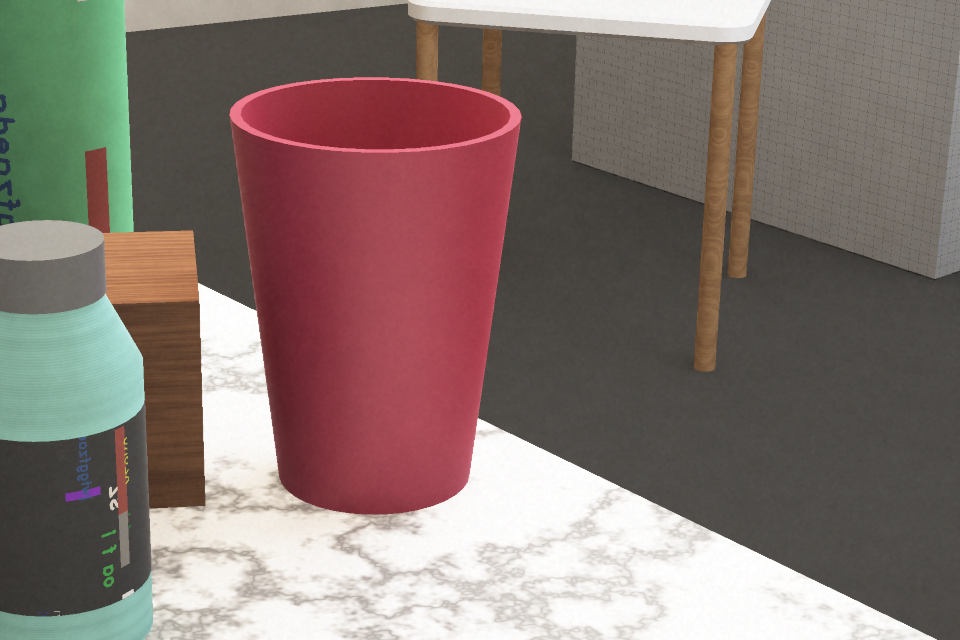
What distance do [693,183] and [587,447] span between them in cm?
101.4

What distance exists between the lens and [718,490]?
2258 millimetres

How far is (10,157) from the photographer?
0.64 metres

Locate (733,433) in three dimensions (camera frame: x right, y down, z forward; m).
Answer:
(0.306, 0.137, 2.408)

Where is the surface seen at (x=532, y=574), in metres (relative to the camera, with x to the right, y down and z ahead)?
(0.014, 0.068, 0.533)

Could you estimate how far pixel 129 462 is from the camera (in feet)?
1.56

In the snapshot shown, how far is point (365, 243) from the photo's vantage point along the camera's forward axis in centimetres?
52.6

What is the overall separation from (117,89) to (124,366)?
20.3cm

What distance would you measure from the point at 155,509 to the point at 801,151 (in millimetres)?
2606

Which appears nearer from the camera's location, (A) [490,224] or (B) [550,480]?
(A) [490,224]

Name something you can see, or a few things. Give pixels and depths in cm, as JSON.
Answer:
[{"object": "cup", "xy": [374, 279], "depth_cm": 53.1}]

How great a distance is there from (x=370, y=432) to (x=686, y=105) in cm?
274.8

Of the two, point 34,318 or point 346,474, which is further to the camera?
point 346,474

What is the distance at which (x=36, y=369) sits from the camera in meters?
0.46

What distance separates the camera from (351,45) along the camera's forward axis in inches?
169.14

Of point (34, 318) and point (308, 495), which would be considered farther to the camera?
point (308, 495)

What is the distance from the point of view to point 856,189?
9.900ft

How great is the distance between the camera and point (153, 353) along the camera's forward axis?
54.8cm
